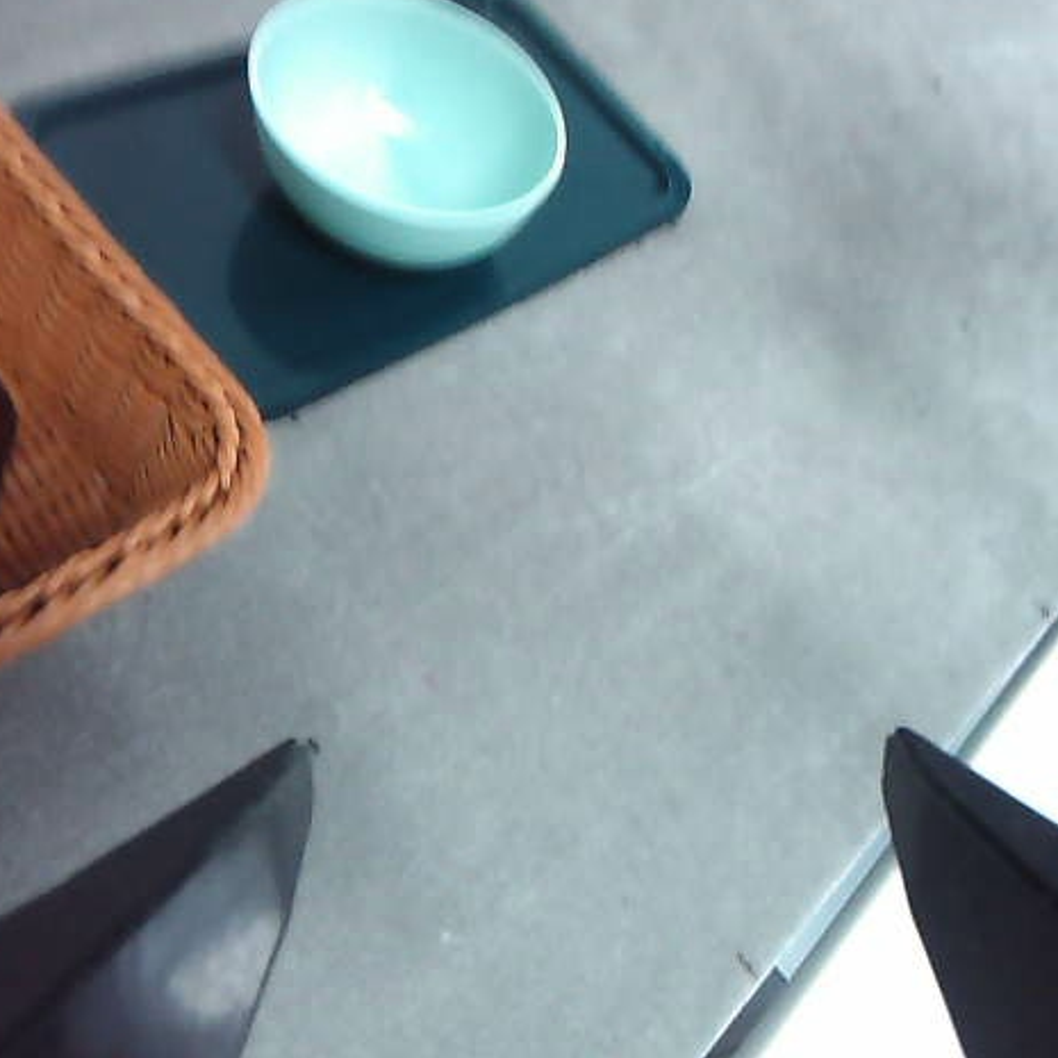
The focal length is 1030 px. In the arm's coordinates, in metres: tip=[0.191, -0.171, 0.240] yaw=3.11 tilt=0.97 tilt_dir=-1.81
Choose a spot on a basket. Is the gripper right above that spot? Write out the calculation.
Basket: pixel (87, 353)
Going straight down, the gripper lands at: (387, 1021)
Offset right in the picture ≈ -0.119 m
Offset up in the picture ≈ 0.177 m
Picture right, in the arm's axes = (cos(yaw), sin(yaw)) = (cos(3.11), sin(3.11)) = (-1.000, 0.032)
Picture up, in the arm's axes = (-sin(yaw), cos(yaw)) = (-0.032, -1.000)
Move = offset right × picture right + offset up × picture up = -0.119 × (-1.000, 0.032) + 0.177 × (-0.032, -1.000) = (0.113, -0.181) m
Goal = tip + move = (0.191, -0.171) + (0.113, -0.181) = (0.304, -0.352) m
Distance to move = √(0.113² + (-0.181)²) = 0.213 m
Lined up (within 0.02 m)? 0.213 ≥ 0.02, so no
